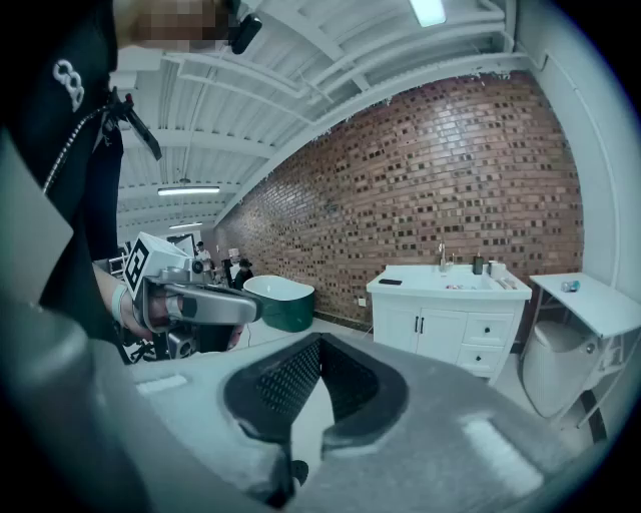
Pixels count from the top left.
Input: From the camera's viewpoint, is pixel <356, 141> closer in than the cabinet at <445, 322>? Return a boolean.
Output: false
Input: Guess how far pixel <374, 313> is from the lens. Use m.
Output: about 1.06 m
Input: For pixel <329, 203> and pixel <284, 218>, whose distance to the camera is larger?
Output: pixel <284, 218>
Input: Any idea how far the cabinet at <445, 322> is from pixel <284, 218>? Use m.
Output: about 2.28 m
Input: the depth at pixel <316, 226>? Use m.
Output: about 1.90 m
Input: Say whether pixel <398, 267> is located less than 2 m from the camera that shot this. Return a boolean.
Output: true
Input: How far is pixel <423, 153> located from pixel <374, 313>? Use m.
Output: about 1.36 m
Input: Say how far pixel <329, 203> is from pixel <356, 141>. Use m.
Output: about 0.74 m
